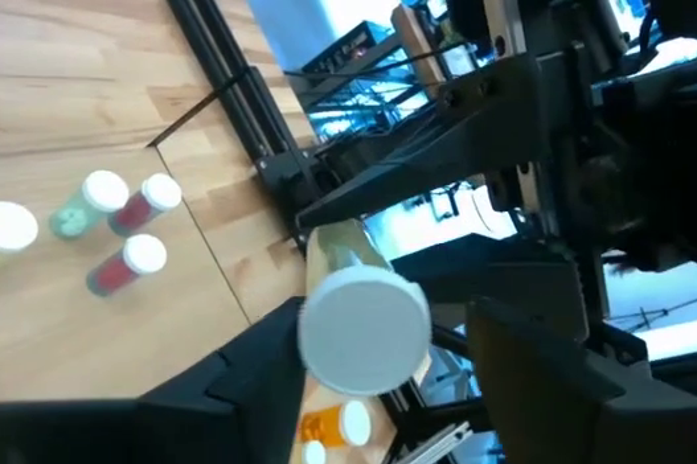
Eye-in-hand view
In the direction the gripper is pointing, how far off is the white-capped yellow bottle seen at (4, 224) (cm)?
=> 11.2 cm
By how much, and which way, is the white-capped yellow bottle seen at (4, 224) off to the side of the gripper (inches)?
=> Left 7.4 in
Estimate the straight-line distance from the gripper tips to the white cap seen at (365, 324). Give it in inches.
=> 0.9 in
